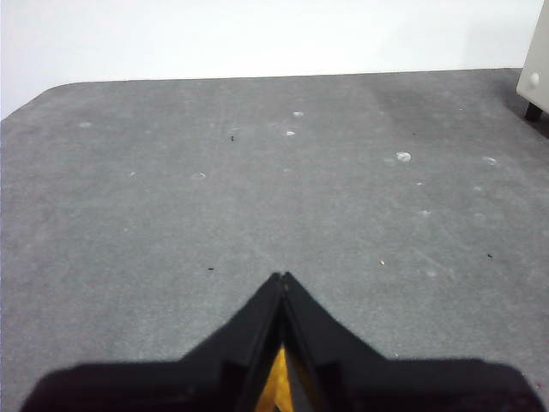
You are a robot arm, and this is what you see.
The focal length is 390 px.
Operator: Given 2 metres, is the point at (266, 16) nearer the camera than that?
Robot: Yep
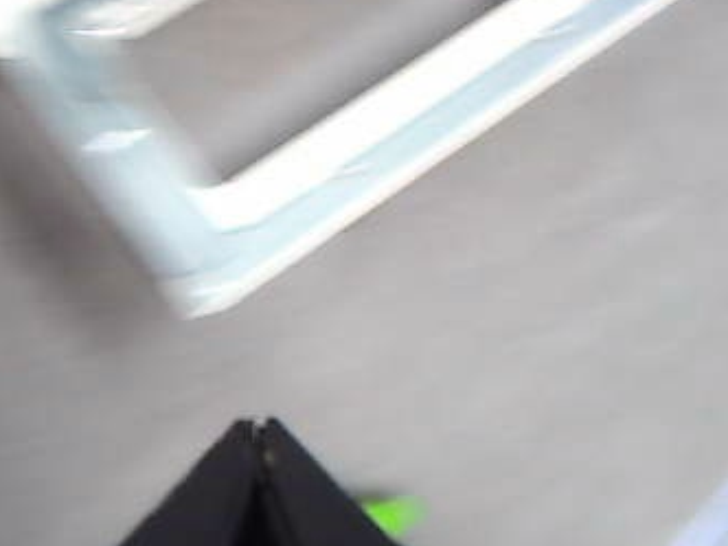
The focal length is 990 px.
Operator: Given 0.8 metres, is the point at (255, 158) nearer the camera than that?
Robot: Yep
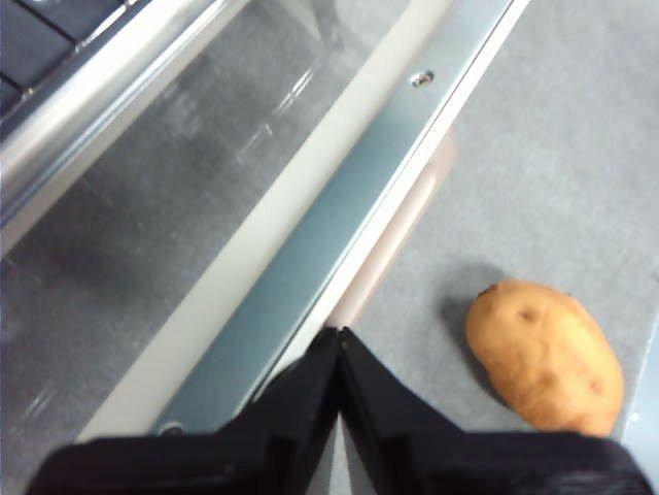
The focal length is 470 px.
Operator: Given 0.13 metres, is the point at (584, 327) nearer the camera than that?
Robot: Nope
